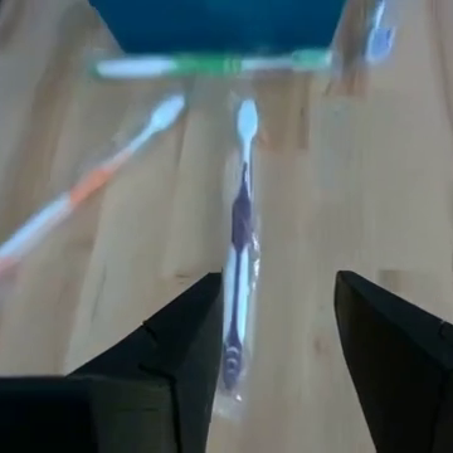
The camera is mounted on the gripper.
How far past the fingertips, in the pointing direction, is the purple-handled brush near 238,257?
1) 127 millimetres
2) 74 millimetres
1
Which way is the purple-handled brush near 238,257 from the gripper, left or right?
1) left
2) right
1
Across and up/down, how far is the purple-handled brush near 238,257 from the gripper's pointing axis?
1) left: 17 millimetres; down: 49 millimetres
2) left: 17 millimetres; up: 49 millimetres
1
